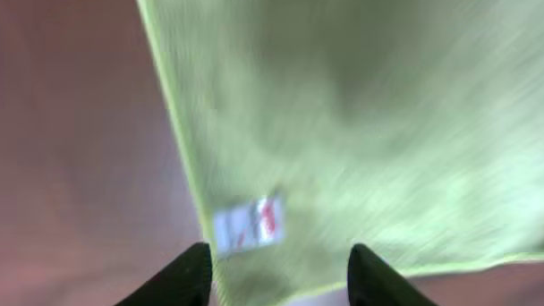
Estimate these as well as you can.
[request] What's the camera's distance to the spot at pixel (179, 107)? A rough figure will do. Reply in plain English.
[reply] I'd say 136 mm.
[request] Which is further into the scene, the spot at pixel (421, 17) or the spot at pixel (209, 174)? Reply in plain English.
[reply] The spot at pixel (209, 174) is more distant.
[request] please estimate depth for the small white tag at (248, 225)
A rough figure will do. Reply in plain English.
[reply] The depth is 156 mm.
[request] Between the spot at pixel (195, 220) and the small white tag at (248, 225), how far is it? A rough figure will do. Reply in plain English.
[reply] ~29 mm
